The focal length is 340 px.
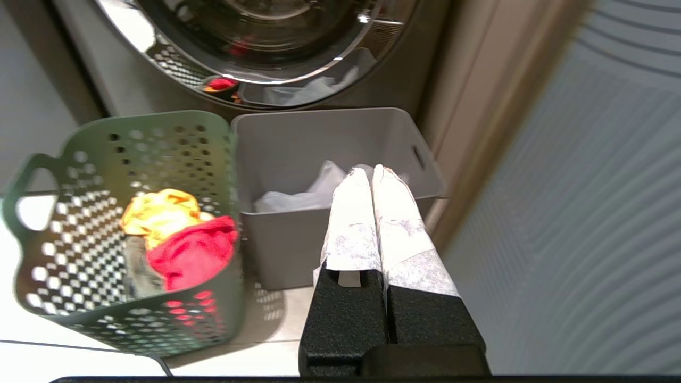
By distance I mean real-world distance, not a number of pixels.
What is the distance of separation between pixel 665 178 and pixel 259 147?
25.15 inches

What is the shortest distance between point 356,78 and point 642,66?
48.1cm

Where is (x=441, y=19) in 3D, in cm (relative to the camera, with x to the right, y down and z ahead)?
(18.3, -31.1, 63.0)

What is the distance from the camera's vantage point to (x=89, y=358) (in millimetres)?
622

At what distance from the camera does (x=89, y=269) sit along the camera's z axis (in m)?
0.567

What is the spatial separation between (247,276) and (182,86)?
410 millimetres

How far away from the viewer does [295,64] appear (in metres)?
0.652

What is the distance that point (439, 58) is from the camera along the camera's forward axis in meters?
0.698

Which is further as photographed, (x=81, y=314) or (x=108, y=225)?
(x=108, y=225)

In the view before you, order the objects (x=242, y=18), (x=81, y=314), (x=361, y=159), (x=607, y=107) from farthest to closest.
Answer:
1. (x=361, y=159)
2. (x=242, y=18)
3. (x=81, y=314)
4. (x=607, y=107)

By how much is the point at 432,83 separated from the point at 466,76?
8.0 centimetres

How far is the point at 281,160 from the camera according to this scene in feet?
2.517

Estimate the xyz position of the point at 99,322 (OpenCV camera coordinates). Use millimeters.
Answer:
(-302, 168, 425)

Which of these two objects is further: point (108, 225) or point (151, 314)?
point (108, 225)

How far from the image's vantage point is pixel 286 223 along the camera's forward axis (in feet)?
1.801

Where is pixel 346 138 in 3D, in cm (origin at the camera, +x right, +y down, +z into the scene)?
(1.1, -11.3, 76.3)

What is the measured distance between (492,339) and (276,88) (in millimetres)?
548

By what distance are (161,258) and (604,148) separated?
0.645 meters

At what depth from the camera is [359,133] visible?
762 mm

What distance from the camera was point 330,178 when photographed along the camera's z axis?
0.788 meters

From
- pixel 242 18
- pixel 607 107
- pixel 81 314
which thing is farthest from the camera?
pixel 242 18

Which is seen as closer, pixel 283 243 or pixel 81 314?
pixel 81 314

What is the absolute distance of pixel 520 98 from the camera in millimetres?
354
